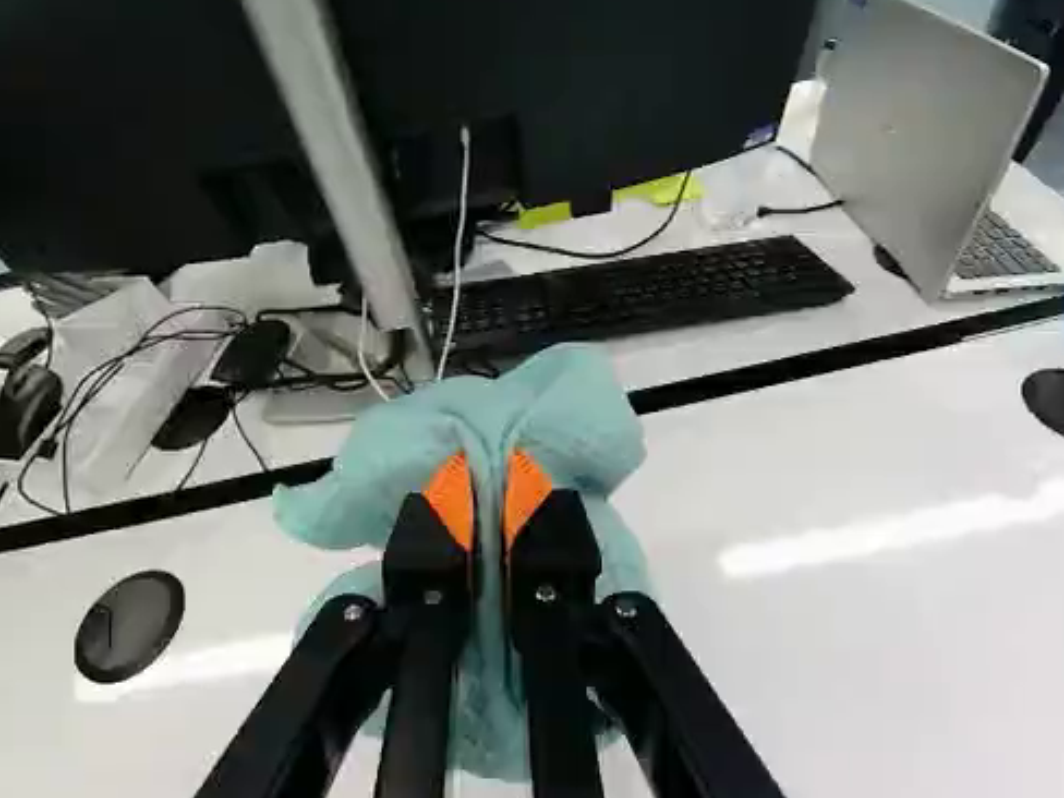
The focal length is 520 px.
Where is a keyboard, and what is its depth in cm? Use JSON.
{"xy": [650, 297], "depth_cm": 54.9}
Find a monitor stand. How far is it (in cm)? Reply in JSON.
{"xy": [323, 107], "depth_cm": 31.7}
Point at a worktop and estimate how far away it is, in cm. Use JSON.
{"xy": [857, 655], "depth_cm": 33.6}
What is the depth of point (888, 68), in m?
0.531
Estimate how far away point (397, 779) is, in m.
0.090
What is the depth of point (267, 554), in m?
0.441
